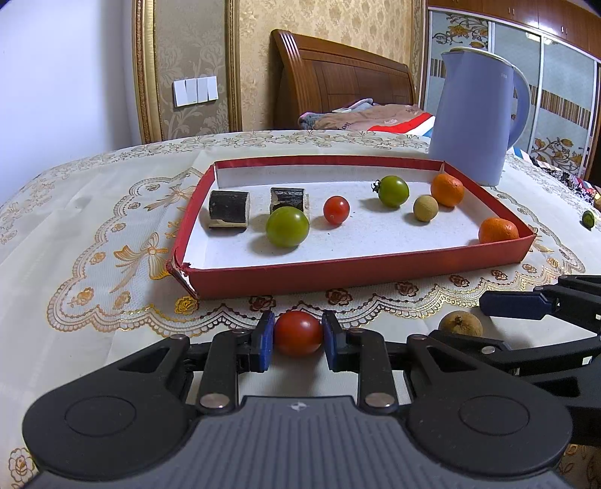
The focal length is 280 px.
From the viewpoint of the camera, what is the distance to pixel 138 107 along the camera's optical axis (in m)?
0.671

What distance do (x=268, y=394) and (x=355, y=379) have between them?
0.048 metres

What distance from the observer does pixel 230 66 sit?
86.0cm

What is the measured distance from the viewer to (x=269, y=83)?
1.092m

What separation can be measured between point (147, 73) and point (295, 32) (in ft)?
2.670

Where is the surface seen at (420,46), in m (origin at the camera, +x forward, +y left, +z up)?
(2.239, -1.325, 2.199)

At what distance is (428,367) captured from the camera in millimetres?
72

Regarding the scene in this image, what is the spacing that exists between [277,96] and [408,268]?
3.917 feet

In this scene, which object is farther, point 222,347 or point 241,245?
point 241,245

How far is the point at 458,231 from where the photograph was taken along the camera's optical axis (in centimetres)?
26.6

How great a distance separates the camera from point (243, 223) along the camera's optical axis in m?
0.245

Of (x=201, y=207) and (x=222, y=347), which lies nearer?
(x=222, y=347)

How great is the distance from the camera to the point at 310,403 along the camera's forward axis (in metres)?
0.060

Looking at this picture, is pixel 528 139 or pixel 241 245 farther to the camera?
pixel 528 139

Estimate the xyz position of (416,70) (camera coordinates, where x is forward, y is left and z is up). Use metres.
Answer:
(2.376, -1.275, 1.930)

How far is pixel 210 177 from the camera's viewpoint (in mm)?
292

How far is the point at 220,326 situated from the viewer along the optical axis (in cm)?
17.1

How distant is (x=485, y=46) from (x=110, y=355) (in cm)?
401.2

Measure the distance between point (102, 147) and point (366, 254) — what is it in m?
0.897

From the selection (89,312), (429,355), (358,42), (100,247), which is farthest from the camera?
(358,42)

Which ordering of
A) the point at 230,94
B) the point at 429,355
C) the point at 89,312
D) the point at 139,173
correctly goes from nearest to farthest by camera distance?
the point at 429,355
the point at 89,312
the point at 139,173
the point at 230,94

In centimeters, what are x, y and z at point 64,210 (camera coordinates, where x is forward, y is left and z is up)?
(30.1, 33.8, 5.7)

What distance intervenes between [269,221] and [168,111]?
0.791 metres
